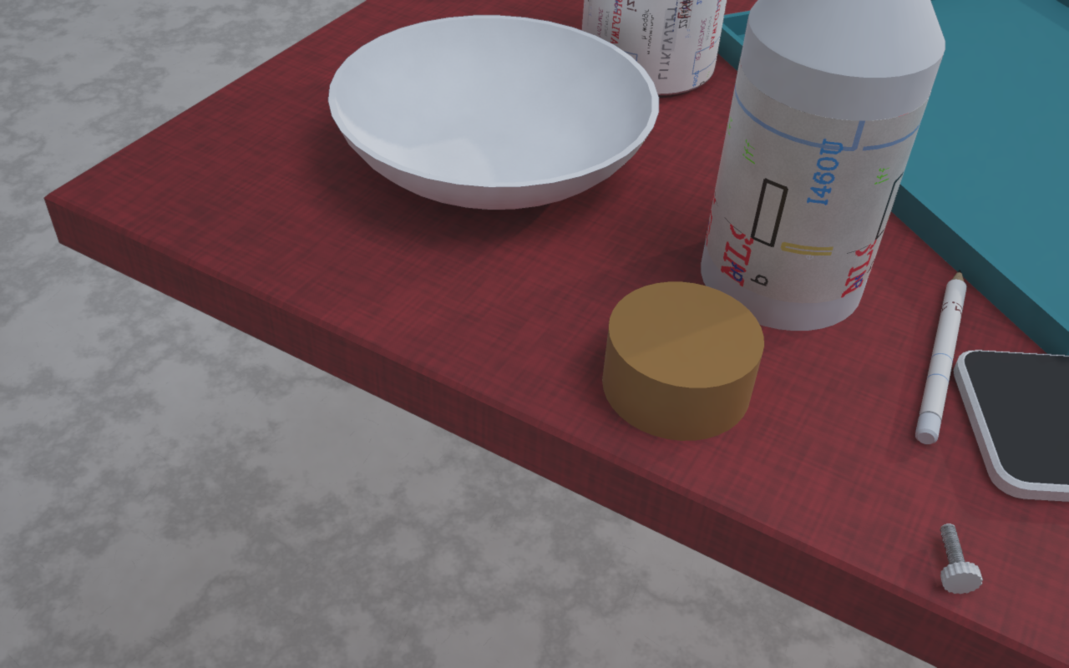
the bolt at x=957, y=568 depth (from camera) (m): 0.331
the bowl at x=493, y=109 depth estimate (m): 0.533
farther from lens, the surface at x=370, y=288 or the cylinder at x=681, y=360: surface at x=370, y=288
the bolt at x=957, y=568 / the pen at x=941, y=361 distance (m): 0.100
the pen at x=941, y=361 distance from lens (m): 0.405
